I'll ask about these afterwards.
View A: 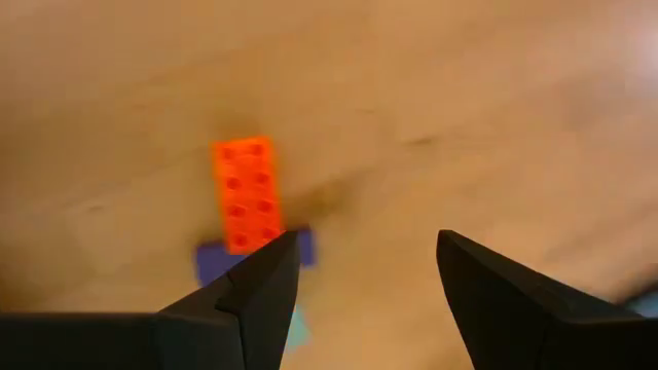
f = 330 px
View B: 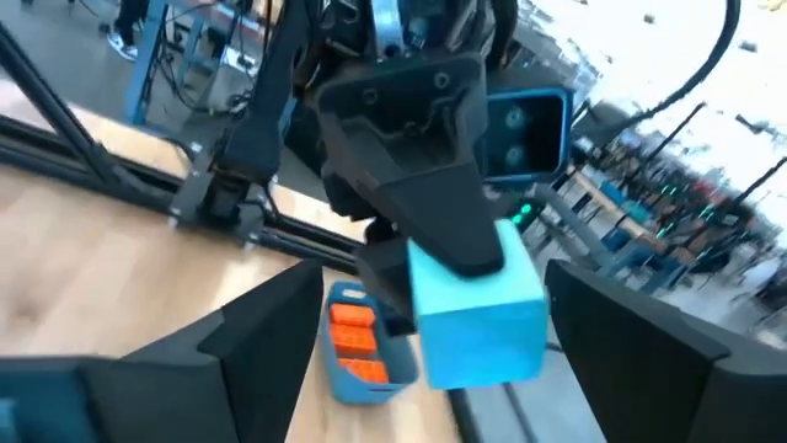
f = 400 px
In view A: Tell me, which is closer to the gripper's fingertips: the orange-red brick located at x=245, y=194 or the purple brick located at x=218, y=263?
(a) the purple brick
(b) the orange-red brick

b

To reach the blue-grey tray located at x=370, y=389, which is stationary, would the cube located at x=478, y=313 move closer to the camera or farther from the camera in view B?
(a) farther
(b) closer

a

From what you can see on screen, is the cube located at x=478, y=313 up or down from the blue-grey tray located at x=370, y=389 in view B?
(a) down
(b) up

b

